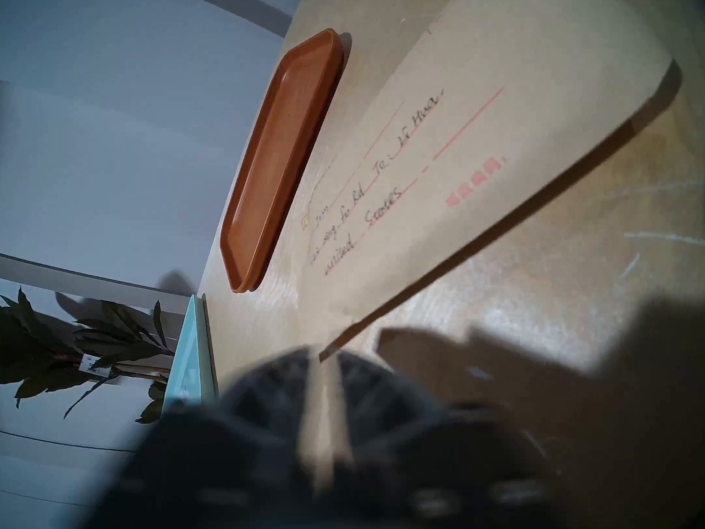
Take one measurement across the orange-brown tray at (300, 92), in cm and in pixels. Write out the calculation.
Physical size ≈ 24.7 cm
Opposite edges: (228, 280), (323, 30)
Apparent size = √((323 - 228)² + (280 - 30)²) = 267 px
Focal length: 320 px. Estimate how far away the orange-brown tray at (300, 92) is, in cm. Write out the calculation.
Depth = focal length · physical size / apparent size = 320 · 24.7 / 267 = 29.6 cm
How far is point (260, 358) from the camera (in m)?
0.242
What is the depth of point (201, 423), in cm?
7.1
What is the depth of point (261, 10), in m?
1.268
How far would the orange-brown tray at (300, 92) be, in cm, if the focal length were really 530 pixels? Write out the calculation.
Depth = focal length · physical size / apparent size = 530 · 24.7 / 267 = 49.0 cm
